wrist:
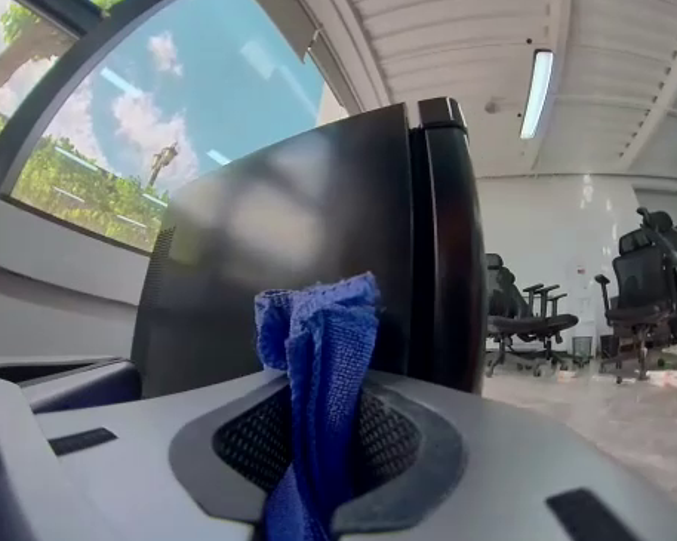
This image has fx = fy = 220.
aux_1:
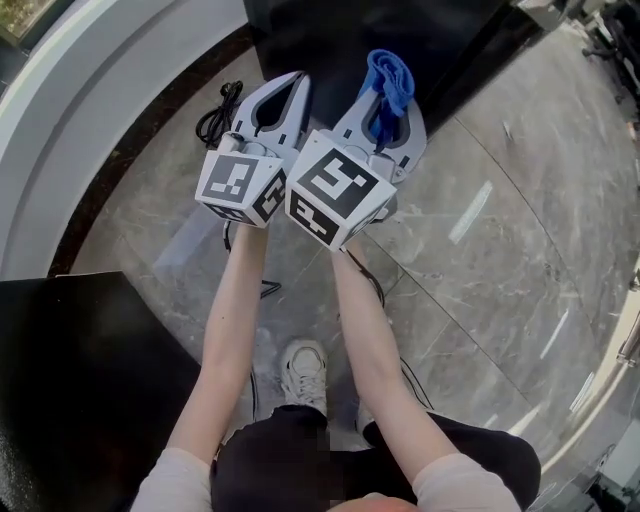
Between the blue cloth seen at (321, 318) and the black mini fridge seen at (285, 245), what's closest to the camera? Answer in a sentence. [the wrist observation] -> Comparing how far the blue cloth seen at (321, 318) and the black mini fridge seen at (285, 245) are from the camera, the nearer is the blue cloth.
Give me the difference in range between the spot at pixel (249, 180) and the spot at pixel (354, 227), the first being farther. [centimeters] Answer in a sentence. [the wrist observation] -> Depth-wise, the spot at pixel (249, 180) exceeds the spot at pixel (354, 227) by 6 centimetres.
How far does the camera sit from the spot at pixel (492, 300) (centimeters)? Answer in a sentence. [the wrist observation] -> The spot at pixel (492, 300) is at a depth of 198 centimetres.
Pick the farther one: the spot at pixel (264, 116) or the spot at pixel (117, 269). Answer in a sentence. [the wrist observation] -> As for the spot at pixel (264, 116) and the spot at pixel (117, 269), the farther away is the spot at pixel (264, 116).
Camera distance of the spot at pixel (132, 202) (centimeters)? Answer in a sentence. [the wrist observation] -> The camera is separated from the spot at pixel (132, 202) by 59 centimetres.
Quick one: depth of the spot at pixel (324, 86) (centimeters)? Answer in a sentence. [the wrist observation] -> From the lens, the spot at pixel (324, 86) is about 169 centimetres away.
